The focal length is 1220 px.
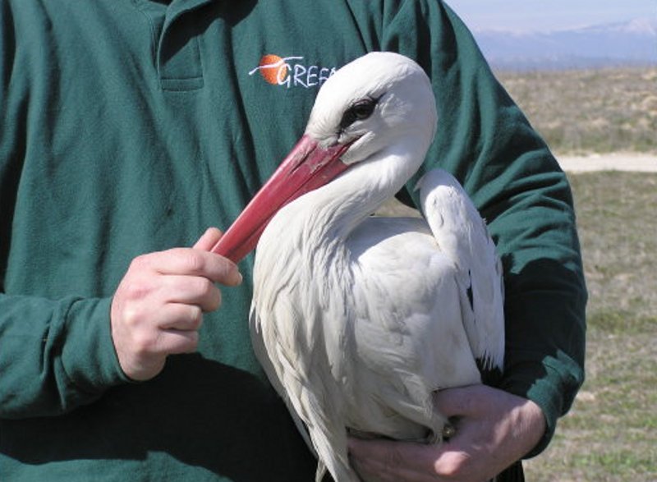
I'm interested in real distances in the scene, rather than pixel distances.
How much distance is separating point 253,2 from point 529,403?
3.57ft

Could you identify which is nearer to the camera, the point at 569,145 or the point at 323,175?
the point at 323,175

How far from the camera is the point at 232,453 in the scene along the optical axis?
102 inches

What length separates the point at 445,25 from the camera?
115 inches

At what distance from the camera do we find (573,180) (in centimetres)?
1681

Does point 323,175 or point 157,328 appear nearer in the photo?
point 157,328

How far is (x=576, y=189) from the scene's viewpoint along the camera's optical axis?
16.0 metres

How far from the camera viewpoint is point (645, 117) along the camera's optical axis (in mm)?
24219

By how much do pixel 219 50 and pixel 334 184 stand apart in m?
0.39

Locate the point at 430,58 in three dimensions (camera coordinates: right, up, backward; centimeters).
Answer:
(24, 43, -289)

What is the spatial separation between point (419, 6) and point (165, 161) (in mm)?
739

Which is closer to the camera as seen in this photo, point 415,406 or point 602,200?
point 415,406

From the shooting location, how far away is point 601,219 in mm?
13625

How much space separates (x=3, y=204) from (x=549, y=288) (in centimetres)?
121

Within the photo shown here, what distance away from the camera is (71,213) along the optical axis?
8.39 ft

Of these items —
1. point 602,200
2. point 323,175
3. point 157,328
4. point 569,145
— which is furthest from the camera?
point 569,145

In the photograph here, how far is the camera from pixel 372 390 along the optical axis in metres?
2.57

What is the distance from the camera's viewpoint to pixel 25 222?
2.54 metres

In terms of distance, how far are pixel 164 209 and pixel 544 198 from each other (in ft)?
2.93

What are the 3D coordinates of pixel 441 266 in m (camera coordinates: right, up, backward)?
(0.24, -0.05, -2.56)

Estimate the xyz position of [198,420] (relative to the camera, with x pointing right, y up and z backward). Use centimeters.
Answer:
(-27, -38, -256)

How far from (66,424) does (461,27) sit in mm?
1310

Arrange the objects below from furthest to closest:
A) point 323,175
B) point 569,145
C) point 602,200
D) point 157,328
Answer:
point 569,145 → point 602,200 → point 323,175 → point 157,328
